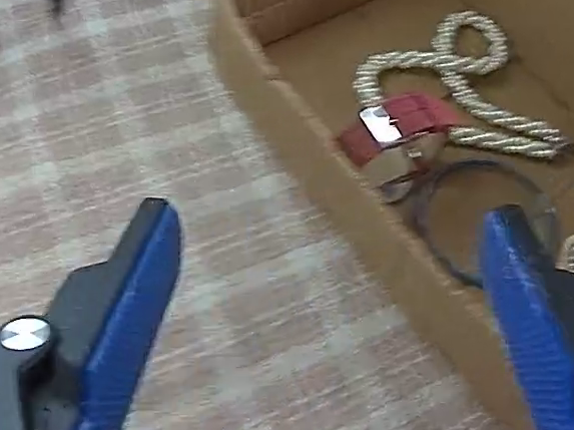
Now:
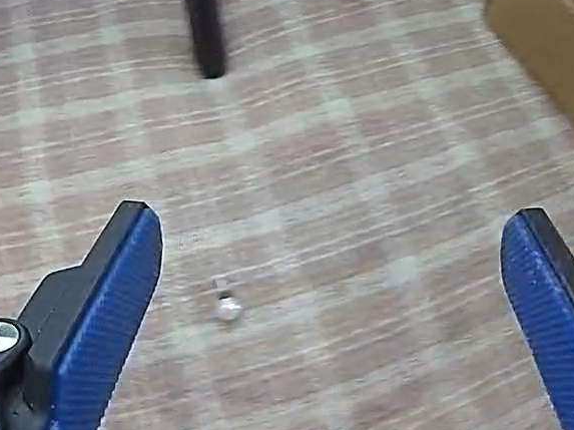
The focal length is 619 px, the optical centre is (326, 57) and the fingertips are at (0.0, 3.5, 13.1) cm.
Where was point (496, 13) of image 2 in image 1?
[220, 64]
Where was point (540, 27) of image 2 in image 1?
[246, 81]
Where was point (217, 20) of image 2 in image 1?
out of view
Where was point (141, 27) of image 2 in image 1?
out of view
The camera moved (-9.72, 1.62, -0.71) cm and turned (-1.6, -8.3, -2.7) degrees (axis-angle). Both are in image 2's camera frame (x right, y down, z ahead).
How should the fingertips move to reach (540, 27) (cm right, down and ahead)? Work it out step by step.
Same point in image 1: (246, 81)
Lens distortion: small
Corrected for the turn = (246, 81) rotated by (1.6, 8.3, 2.7) degrees = (335, 62)
Parallax in x = 335 - 540 = -205 px
Pixels from centre = 335 - 326 = 9 px
Depth = (focal length * move right - pixels from centre * move ahead) / parallax = (619 * (-9.72) - 9 * (-0.71)) / (-205) = (-6016.68 - (-6.39)) / (-205) = -6010.29 / (-205) = 29.3 cm
Right of the camera: about 10.6 cm
Down from the camera: about -1.5 cm
Offset = (right, down, depth) - fingertips = (10.6, -1.5, 29.3) - (0.0, 3.5, 13.1) = (10.6, -5.0, 16.2) cm
Would closing now pinch that exact spot? no
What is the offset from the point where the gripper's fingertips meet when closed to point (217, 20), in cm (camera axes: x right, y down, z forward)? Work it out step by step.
Same point in image 1: out of view, so can't triangulate
Depth by eye: about 29.5 cm
Right of the camera = (x - centre x) * depth / focal length = (217 - 326) * 29.5 / 619 = -5.2 cm
Down from the camera = (y - centre y) * depth / focal length = (20 - 57) * 29.5 / 619 = -1.8 cm
Offset = (right, down, depth) - fingertips = (-5.2, -1.8, 29.5) - (0.0, 3.5, 13.1) = (-5.2, -5.3, 16.4) cm
Would closing now pinch that exact spot? no
